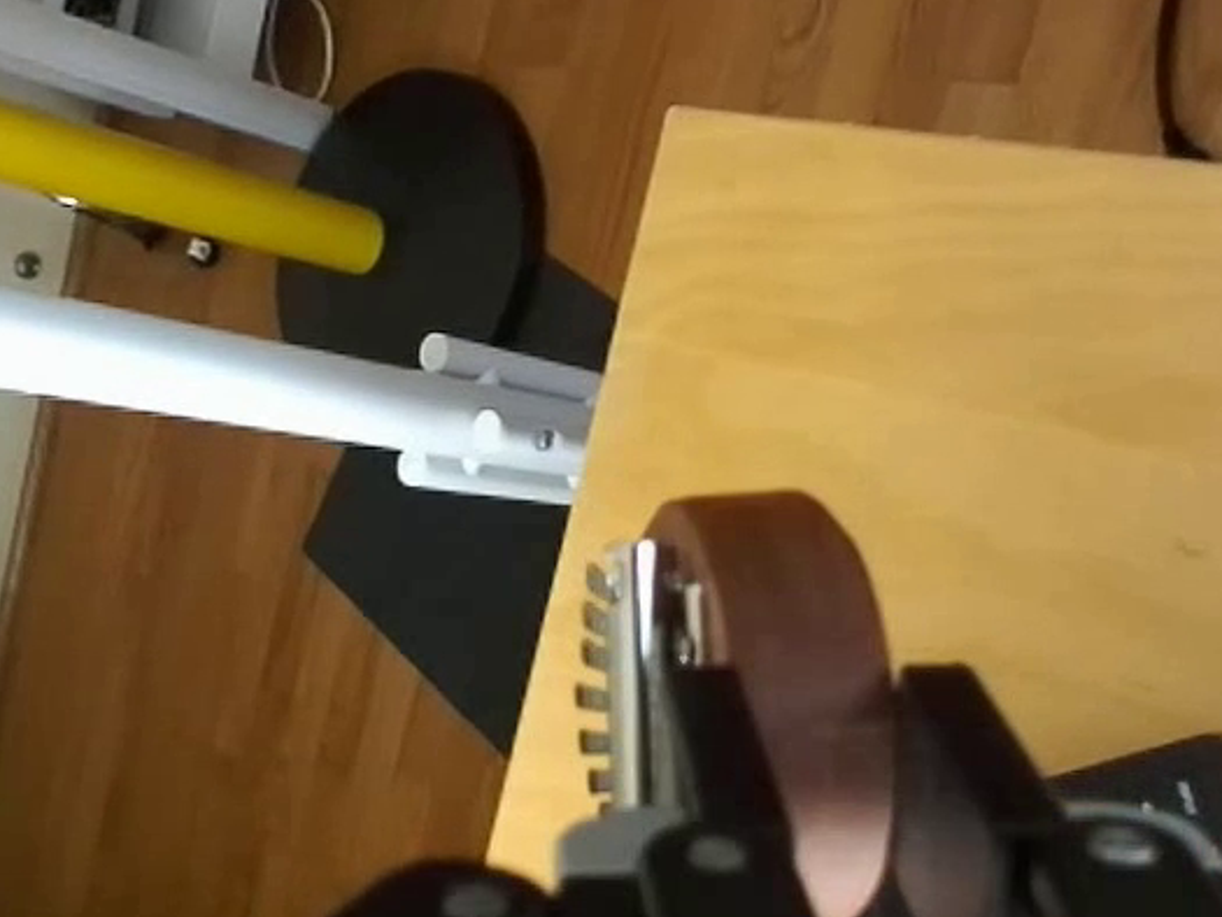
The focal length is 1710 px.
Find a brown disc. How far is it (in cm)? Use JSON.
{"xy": [764, 552], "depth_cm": 18.2}
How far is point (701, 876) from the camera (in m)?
0.12
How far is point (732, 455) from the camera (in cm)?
44.8
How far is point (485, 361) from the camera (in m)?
0.85
